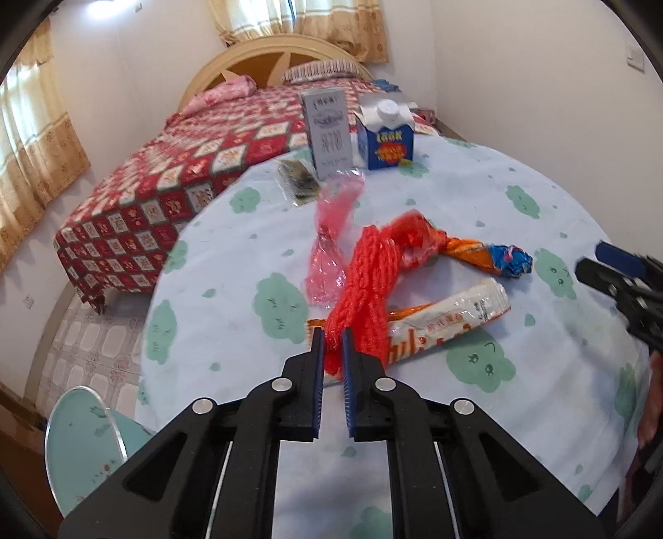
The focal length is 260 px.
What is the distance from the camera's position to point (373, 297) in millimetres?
156

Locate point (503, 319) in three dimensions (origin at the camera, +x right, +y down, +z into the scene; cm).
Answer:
(13.9, 3.8, 17.1)

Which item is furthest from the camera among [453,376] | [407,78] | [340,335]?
[407,78]

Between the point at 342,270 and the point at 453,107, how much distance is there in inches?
92.17

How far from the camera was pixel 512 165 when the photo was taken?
1.060 feet

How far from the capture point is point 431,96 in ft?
6.446

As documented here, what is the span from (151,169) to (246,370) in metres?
0.819

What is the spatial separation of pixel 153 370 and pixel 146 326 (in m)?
0.059

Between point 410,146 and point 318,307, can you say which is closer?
point 318,307

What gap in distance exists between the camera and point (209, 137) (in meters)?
0.691

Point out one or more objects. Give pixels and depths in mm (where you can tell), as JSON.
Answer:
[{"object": "teal bin", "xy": [79, 448]}, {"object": "red mesh bag", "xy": [369, 282]}, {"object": "pink plastic bag", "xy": [332, 232], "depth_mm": 217}, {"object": "bed", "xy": [166, 174], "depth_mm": 568}, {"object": "white snack wrapper", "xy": [452, 315], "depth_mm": 162}]

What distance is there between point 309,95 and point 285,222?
0.167 meters

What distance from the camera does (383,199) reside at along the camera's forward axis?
300 mm

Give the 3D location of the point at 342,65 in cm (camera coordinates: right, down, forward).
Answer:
(8.3, -164.7, 153.8)

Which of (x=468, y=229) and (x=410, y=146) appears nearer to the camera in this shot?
(x=468, y=229)

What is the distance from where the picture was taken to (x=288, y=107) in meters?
0.878

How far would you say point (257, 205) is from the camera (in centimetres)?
31.7

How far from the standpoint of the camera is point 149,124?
198.3 cm
